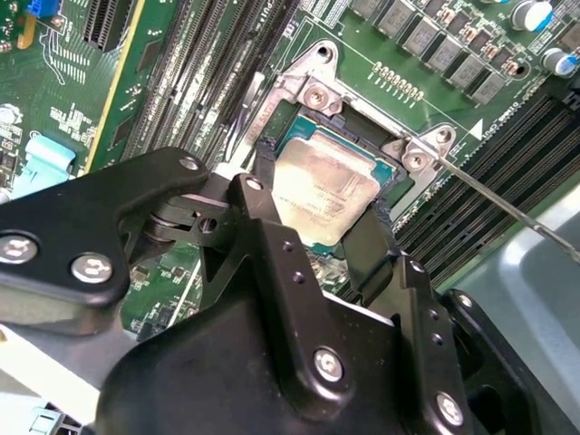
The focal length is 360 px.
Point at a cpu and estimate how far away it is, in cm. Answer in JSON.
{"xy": [325, 187], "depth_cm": 14.3}
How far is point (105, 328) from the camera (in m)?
0.063
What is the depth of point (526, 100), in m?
0.130
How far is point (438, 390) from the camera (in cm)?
7.0
